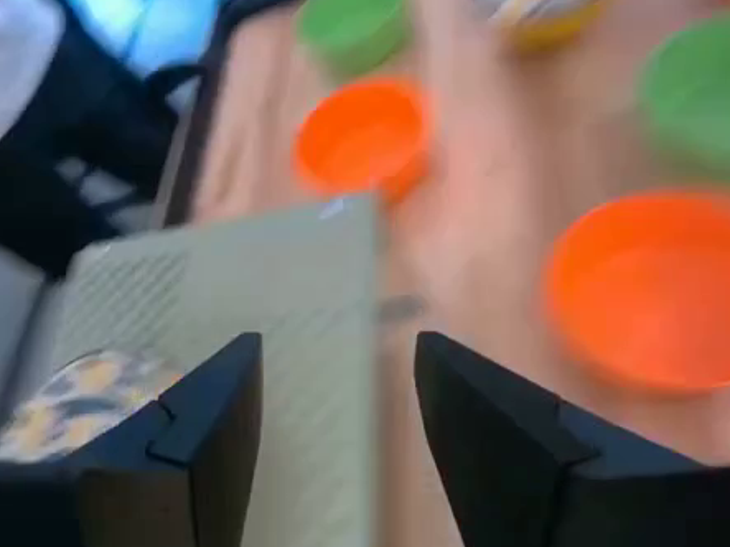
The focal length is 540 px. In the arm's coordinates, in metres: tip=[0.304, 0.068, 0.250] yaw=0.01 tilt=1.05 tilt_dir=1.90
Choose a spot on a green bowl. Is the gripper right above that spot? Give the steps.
Green bowl: at (727, 94)
Going straight down, the gripper lands at: (535, 538)
Gap right in the picture: about 0.189 m
Gap up in the picture: about 0.255 m
Picture right, in the arm's axes = (cos(yaw), sin(yaw)) = (cos(0.01), sin(0.01)) = (1.000, 0.010)
Picture up, in the arm's axes = (-sin(yaw), cos(yaw)) = (-0.010, 1.000)
Move = gap right * picture right + gap up * picture up = 0.189 * (1.000, 0.010) + 0.255 * (-0.010, 1.000) = (0.186, 0.257) m
Target = tip + move = (0.304, 0.068) + (0.186, 0.257) = (0.490, 0.325) m
Length of the move = sqrt(0.186^2 + 0.257^2) = 0.317 m
Lined up (within 0.02 m)? 0.317 >= 0.02, so no
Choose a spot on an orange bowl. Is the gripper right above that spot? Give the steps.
Orange bowl: at (673, 287)
Going straight down, the gripper lands at: (535, 538)
Gap right in the picture: about 0.111 m
Gap up in the picture: about 0.128 m
Picture right, in the arm's axes = (cos(yaw), sin(yaw)) = (cos(0.01), sin(0.01)) = (1.000, 0.010)
Picture up, in the arm's axes = (-sin(yaw), cos(yaw)) = (-0.010, 1.000)
Move = gap right * picture right + gap up * picture up = 0.111 * (1.000, 0.010) + 0.128 * (-0.010, 1.000) = (0.110, 0.129) m
Target = tip + move = (0.304, 0.068) + (0.110, 0.129) = (0.414, 0.197) m
Length of the move = sqrt(0.110^2 + 0.129^2) = 0.170 m
Lined up (within 0.02 m)? 0.170 >= 0.02, so no
